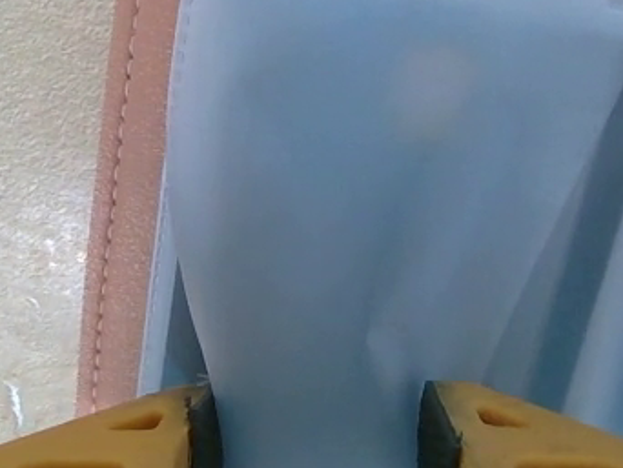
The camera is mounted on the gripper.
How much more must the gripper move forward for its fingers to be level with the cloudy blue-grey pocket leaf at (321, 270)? 1.0 cm.
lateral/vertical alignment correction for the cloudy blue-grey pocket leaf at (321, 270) Left 0.0 cm / up 1.6 cm.
